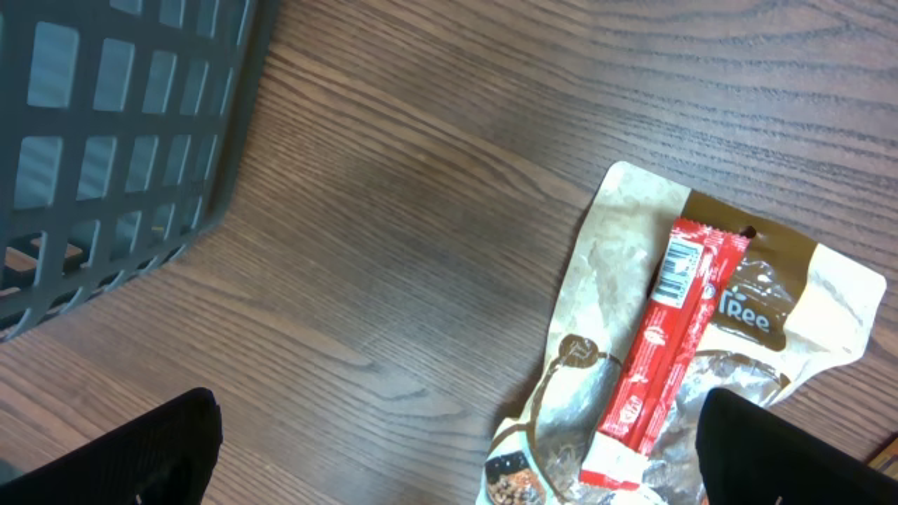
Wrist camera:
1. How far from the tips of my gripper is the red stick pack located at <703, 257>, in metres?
Close to 0.174 m.
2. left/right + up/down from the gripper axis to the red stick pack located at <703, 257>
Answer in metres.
It's 0.121 m right and 0.025 m down.
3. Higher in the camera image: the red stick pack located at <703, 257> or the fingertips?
The red stick pack located at <703, 257> is higher in the camera image.
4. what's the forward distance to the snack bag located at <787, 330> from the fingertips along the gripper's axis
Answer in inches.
4.6 in from the fingertips.
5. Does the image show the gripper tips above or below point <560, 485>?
The gripper tips appear above point <560, 485> in the image.
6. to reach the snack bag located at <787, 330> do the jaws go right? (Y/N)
Y
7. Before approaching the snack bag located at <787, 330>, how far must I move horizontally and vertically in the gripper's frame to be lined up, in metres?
Shift 0.171 m right and 0.063 m down.
